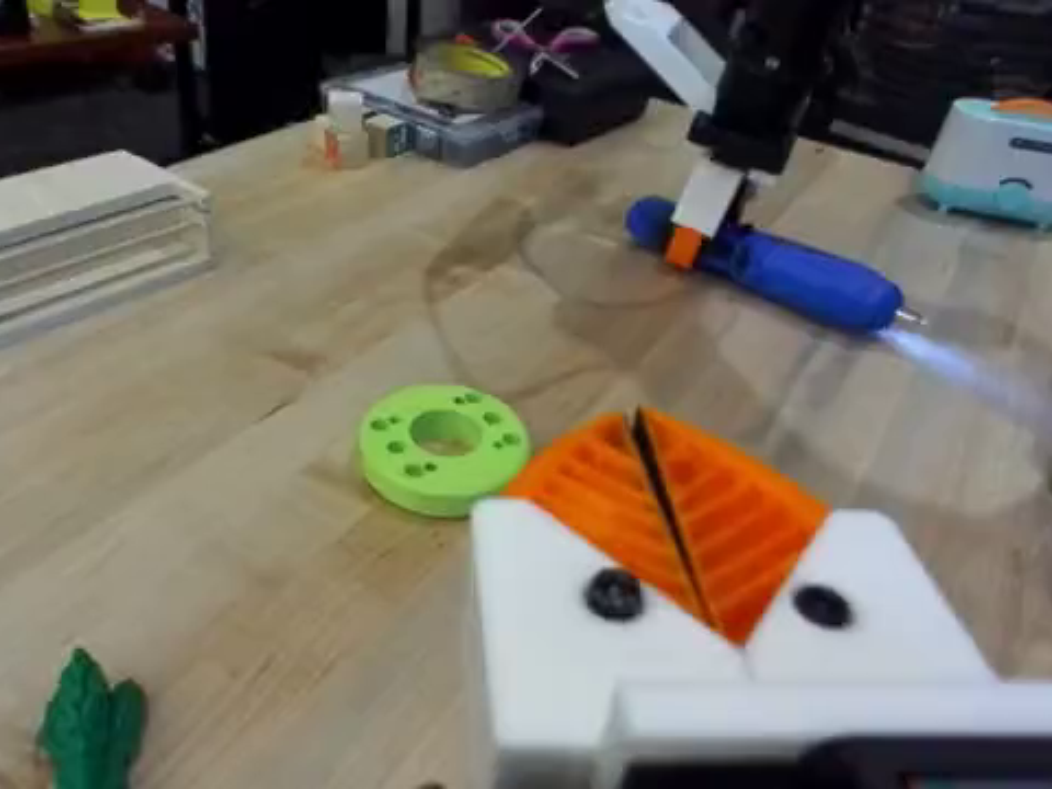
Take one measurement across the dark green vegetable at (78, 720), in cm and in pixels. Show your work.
Actual span: about 3.3 cm
Edges: (45, 712), (140, 737)
Span in pixels = sqrt((140 - 45)^2 + (737 - 712)^2) = 98 px
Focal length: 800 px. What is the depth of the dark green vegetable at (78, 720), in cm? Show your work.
Distance from the camera = focal length * actual span / span in pixels = 800 * 3.3 / 98 = 26.9 cm
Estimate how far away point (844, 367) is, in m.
0.52
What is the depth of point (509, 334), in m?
0.53
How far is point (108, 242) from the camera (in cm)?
52.4
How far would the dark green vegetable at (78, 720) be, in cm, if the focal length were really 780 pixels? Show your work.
Distance from the camera = focal length * actual span / span in pixels = 780 * 3.3 / 98 = 26.3 cm
